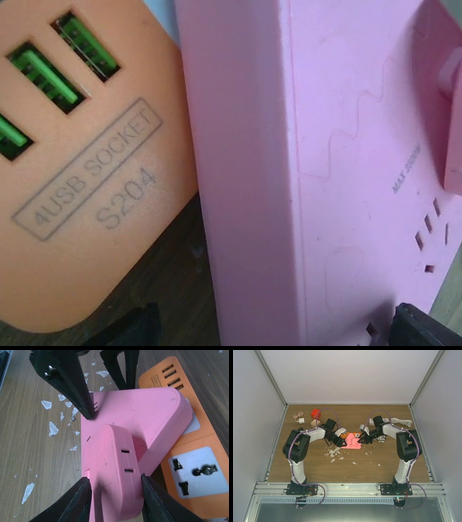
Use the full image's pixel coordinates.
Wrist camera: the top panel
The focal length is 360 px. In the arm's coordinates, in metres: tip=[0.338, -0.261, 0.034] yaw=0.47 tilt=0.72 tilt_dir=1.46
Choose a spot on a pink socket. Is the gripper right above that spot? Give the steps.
Pink socket: at (282, 161)
Spot straight below the gripper: (274, 328)
Offset right in the image ≈ -0.016 m (as if seen from straight overhead; perspective puts the point's pixel right of the landing spot)
Offset up in the image ≈ 0.035 m
Image right, in the arm's axes = (cos(yaw), sin(yaw)) = (cos(0.47), sin(0.47)) = (0.892, 0.453)
Image up, in the arm's axes = (-sin(yaw), cos(yaw)) = (-0.453, 0.892)
Move = offset right × image right + offset up × image up = -0.016 × (0.892, 0.453) + 0.035 × (-0.453, 0.892) = (-0.030, 0.024) m
Target = tip + move = (0.338, -0.261) + (-0.030, 0.024) = (0.308, -0.237) m
Distance to move = √((-0.030)² + 0.024²) = 0.038 m
Lined up (within 0.02 m)? 0.038 ≥ 0.02, so no
